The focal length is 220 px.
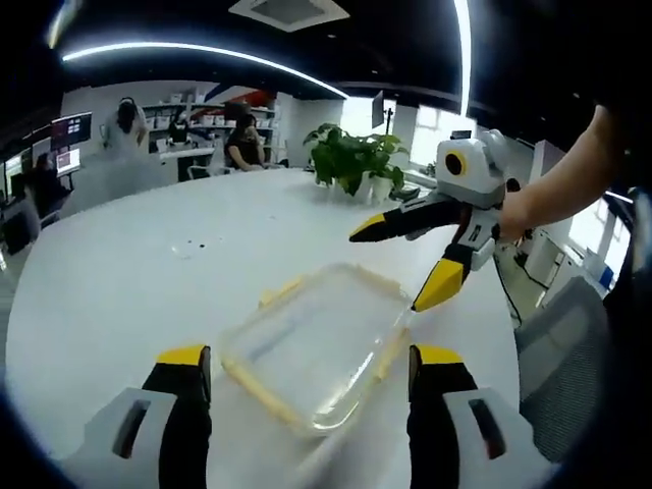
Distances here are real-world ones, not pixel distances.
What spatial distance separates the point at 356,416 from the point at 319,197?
70.6cm

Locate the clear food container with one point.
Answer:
[315,345]

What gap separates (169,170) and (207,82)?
3643 mm

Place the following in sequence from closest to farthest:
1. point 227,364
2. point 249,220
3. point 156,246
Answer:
1. point 227,364
2. point 156,246
3. point 249,220

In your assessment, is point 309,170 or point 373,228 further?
point 309,170

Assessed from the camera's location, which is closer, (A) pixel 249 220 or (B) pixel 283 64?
(A) pixel 249 220

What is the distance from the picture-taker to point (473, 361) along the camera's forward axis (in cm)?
20.2

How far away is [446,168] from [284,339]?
260mm

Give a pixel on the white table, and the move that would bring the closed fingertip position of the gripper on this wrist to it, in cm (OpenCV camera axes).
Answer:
(153, 275), offset (-26.0, -0.4, 14.2)

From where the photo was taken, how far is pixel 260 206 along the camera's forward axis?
0.597m

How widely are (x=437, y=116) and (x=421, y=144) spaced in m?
0.934

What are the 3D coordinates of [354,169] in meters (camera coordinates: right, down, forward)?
(0.116, -0.253, 0.677)

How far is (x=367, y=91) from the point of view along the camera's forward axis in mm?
4512

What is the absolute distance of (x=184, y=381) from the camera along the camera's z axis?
0.061 metres

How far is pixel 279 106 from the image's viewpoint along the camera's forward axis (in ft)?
17.439

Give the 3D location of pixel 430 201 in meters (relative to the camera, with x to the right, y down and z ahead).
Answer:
(0.135, -0.054, 0.233)

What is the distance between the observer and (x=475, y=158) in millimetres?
157

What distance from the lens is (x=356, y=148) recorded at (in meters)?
0.632

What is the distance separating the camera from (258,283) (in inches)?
11.88
